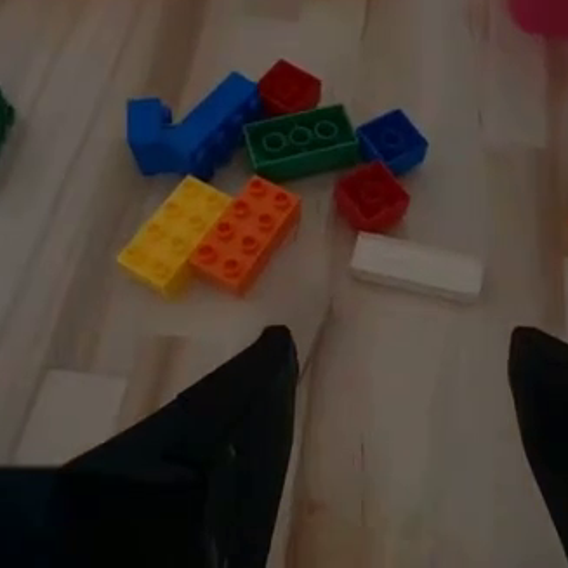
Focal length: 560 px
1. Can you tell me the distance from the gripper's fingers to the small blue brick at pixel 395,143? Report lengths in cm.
24.8 centimetres
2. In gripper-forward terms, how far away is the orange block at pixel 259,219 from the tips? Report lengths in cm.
20.3 centimetres
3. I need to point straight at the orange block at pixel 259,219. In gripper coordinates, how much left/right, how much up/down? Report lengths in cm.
6.5 centimetres to the left / 2.9 centimetres down
